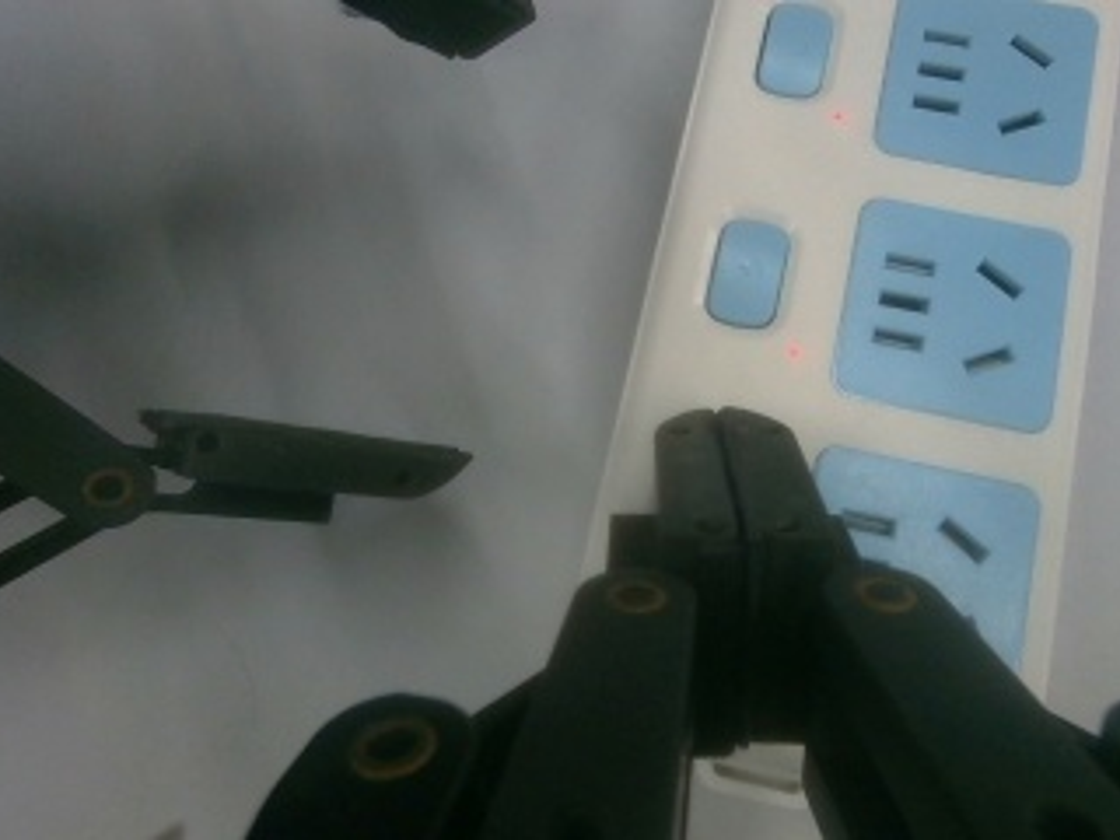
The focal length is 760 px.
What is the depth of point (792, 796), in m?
0.091
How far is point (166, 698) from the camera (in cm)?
14.3
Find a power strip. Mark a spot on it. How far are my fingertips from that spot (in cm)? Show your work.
Where the fingertips would meet: pixel (709, 464), depth ≈ 11.2 cm
Power strip: pixel (869, 295), depth ≈ 12.2 cm
Forward = object depth − fingertip depth = 12.2 − 11.2 = 1.0 cm
Right of the fingertips ≈ 2.7 cm
Down from the fingertips ≈ -2.6 cm
Straight-line distance = √(forward² + right² + down²) = √(1.0² + 2.7² + (-2.6)²) = 3.9 cm
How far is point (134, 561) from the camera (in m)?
0.148
